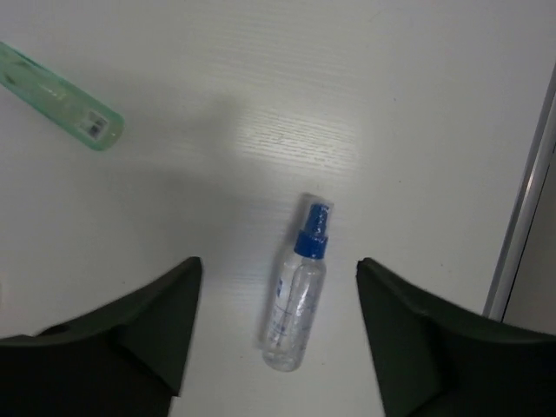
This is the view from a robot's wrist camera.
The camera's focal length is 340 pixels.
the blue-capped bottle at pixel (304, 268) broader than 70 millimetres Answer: Nope
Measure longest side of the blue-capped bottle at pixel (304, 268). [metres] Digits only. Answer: 0.129
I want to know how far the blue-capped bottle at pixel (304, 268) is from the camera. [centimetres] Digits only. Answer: 24.2
